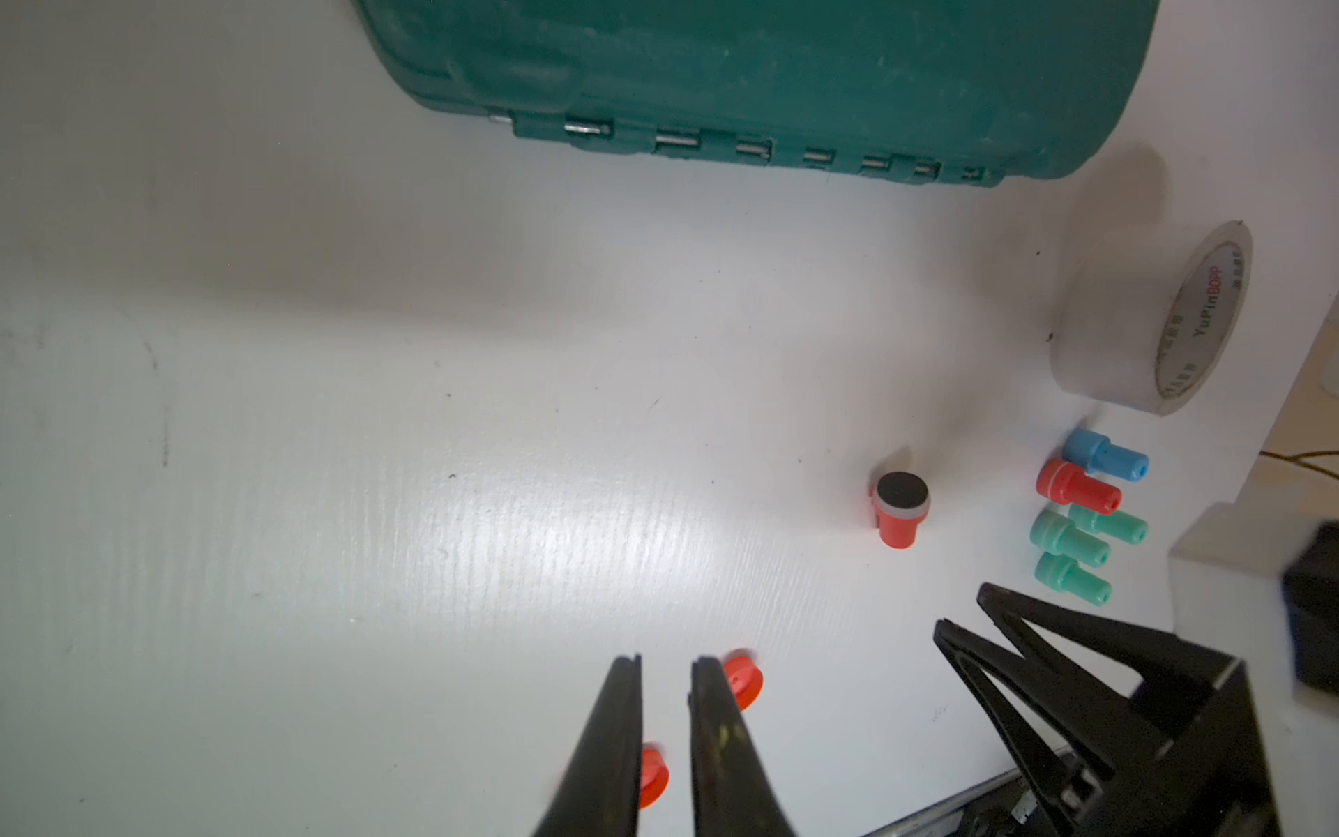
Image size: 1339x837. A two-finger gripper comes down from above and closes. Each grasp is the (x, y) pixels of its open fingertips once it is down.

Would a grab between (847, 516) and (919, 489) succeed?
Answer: Yes

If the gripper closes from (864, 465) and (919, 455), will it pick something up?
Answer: No

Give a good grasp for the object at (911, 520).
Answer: [[879, 576], [909, 429]]

